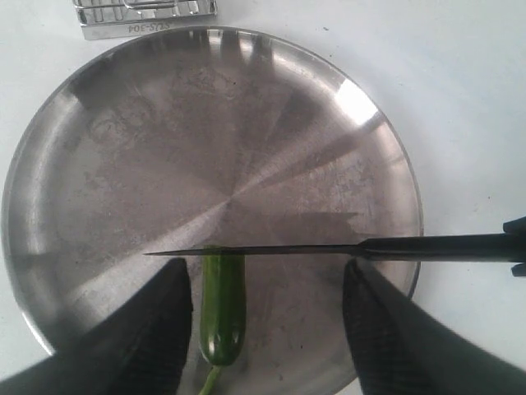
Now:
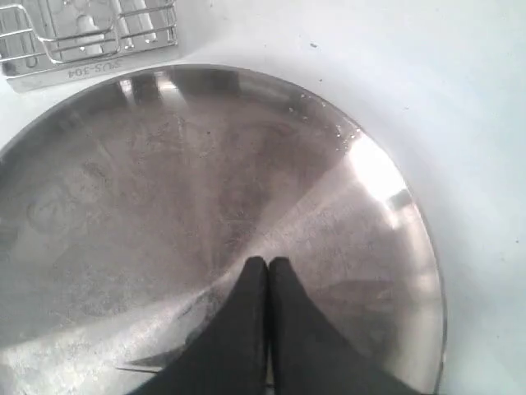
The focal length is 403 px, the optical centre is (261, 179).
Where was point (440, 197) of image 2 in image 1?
[424, 152]
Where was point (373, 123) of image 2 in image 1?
[371, 91]
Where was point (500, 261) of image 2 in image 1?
[473, 205]
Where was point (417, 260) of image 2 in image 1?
[401, 195]
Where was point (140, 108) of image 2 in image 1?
[181, 58]
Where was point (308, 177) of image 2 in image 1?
[314, 124]
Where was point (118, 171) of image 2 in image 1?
[161, 104]
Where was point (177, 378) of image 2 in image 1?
on the gripper
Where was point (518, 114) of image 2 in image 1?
[495, 95]
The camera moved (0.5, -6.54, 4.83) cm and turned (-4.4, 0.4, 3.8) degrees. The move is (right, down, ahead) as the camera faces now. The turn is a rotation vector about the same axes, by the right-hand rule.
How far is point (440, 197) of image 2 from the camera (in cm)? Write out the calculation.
In image 1: (424, 152)
Lens distortion: small
Without the rotation = (424, 152) rotated by (4.4, -0.4, -3.8) degrees = (419, 110)
Parallax in y = 110 − 197 = -87 px
Pixels from centre = 110 − 179 = -69 px
Depth = (focal length × move down − pixels from centre × move ahead) / parallax = (403 × (-6.54) − (-69) × 4.83) / (-87) = (-2635.62 − (-333.27)) / (-87) = -2302.35 / (-87) = 26.5 cm
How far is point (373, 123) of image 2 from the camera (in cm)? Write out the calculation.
In image 1: (371, 91)
Lens distortion: small
Without the rotation = (371, 91) rotated by (4.4, -0.4, -3.8) degrees = (363, 51)
Parallax in y = 51 − 123 = -72 px
Pixels from centre = 51 − 179 = -128 px
Depth = (focal length × move down − pixels from centre × move ahead) / parallax = (403 × (-6.54) − (-128) × 4.83) / (-72) = (-2635.62 − (-618.24)) / (-72) = -2017.38 / (-72) = 28.0 cm
